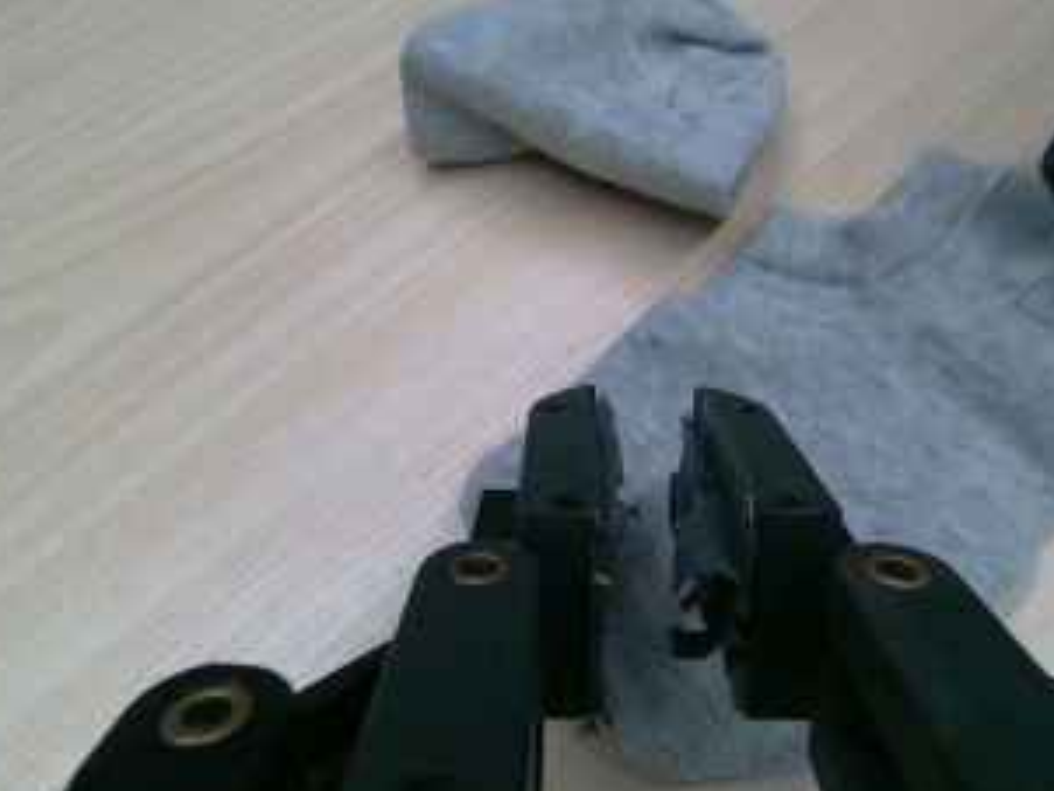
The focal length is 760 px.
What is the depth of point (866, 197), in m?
0.177
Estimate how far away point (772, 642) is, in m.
0.073
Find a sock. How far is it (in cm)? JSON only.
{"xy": [971, 358], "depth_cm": 14.6}
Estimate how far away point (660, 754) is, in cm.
10.4
